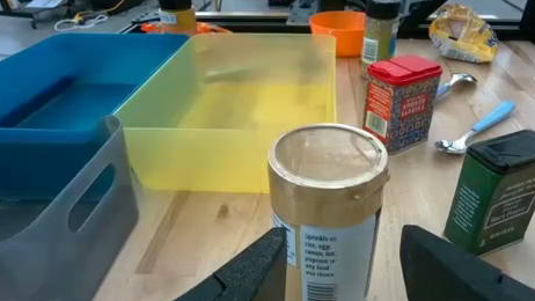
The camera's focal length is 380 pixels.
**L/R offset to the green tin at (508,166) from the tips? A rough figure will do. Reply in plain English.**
For the green tin: 109mm to the right.

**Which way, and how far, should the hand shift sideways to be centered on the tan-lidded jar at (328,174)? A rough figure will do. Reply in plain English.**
2mm to the left to line up with the tan-lidded jar.

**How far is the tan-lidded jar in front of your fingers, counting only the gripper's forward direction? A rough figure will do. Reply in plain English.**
66mm in the pointing direction.

